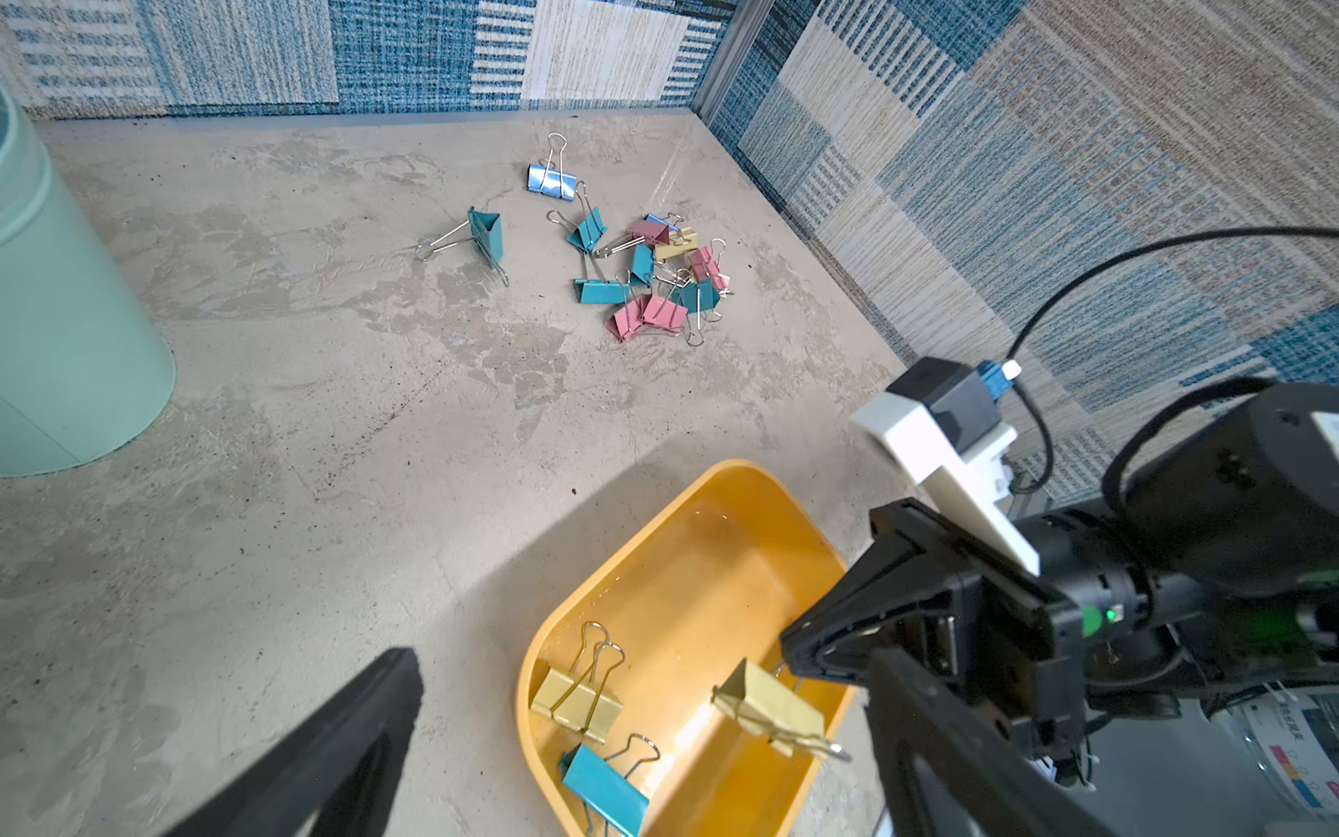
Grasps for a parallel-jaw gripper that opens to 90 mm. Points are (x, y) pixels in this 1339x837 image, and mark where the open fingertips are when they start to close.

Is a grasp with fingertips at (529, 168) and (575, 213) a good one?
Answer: Yes

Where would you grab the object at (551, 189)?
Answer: [[514, 187], [584, 195]]

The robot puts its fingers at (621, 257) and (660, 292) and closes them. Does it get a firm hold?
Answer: Yes

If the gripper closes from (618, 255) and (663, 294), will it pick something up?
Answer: Yes

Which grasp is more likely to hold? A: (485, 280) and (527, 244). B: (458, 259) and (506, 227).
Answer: B

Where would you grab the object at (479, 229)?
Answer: [[464, 262], [505, 229]]

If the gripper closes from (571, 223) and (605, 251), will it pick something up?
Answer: Yes

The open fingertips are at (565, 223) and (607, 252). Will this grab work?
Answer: Yes

